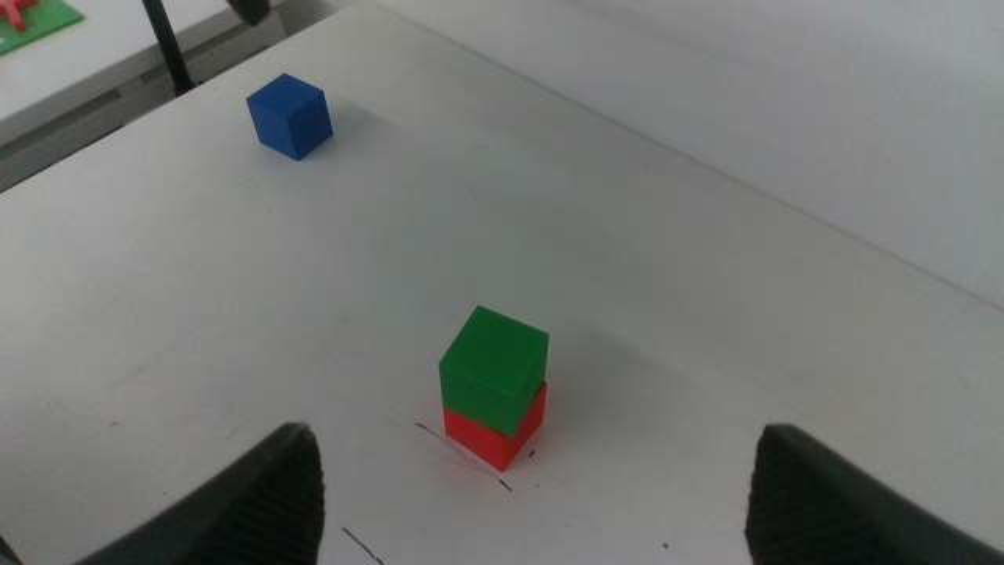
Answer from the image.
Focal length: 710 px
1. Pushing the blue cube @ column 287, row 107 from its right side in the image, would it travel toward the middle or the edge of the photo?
the edge
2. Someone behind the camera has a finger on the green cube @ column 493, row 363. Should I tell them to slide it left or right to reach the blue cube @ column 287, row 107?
left
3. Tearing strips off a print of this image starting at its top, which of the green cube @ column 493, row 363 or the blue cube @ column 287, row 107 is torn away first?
the blue cube
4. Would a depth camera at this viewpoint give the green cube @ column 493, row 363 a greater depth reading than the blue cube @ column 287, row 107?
no
